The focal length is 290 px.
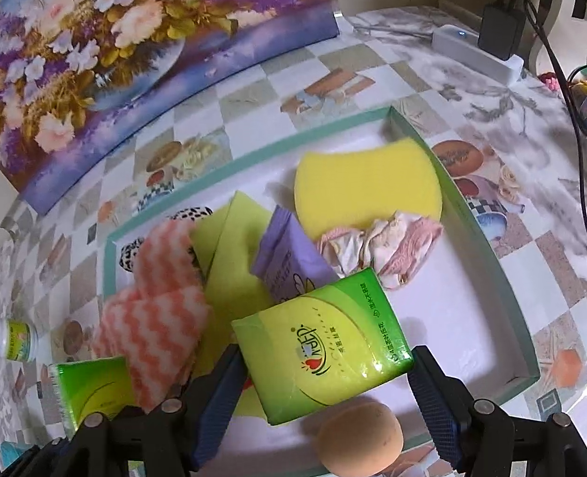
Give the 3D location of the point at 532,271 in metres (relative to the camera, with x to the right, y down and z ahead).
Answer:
(0.174, 0.019, 0.156)

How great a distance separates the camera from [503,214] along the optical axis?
181 mm

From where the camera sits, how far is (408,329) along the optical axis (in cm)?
16.7

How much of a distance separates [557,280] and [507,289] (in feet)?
0.23

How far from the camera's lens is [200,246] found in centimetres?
20.1

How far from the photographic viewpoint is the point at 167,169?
301mm

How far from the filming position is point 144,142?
13.58 inches

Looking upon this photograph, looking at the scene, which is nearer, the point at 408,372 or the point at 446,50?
the point at 408,372

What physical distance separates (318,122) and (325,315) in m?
0.21

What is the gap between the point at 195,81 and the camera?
0.34 metres

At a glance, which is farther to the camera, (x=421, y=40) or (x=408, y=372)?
(x=421, y=40)

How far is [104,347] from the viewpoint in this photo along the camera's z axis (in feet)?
0.51

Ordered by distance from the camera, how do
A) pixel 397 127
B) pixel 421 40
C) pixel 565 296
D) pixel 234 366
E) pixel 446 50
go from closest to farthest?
pixel 234 366
pixel 565 296
pixel 397 127
pixel 446 50
pixel 421 40

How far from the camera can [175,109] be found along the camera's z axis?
0.36 meters

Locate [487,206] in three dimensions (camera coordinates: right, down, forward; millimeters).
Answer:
(150, -29, 187)

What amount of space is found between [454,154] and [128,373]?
29.0 centimetres

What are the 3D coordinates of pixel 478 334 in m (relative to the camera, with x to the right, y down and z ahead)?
(0.120, 0.060, 0.152)

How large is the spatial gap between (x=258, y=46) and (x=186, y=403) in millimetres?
406

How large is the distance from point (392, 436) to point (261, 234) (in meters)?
0.16

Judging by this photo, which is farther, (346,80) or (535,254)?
(346,80)

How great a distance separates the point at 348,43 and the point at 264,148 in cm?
22.7

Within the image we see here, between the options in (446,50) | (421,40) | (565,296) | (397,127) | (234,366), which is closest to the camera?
(234,366)

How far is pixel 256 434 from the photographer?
164mm
